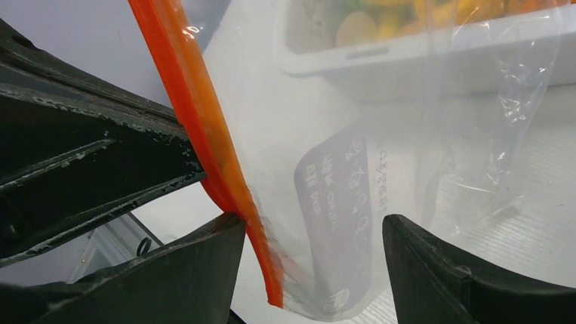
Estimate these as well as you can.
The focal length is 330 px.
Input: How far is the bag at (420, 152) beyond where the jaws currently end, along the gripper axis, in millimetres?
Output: 191
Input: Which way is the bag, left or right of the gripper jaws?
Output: right
